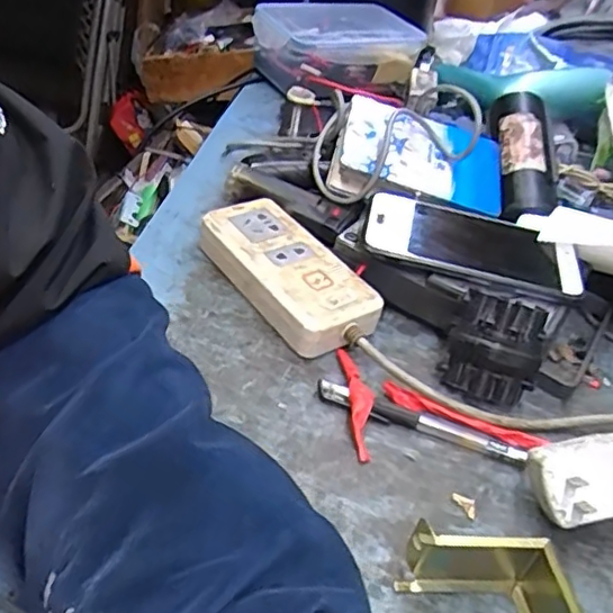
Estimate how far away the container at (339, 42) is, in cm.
84.0
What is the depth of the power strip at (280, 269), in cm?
50.0
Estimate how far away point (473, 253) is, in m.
0.49
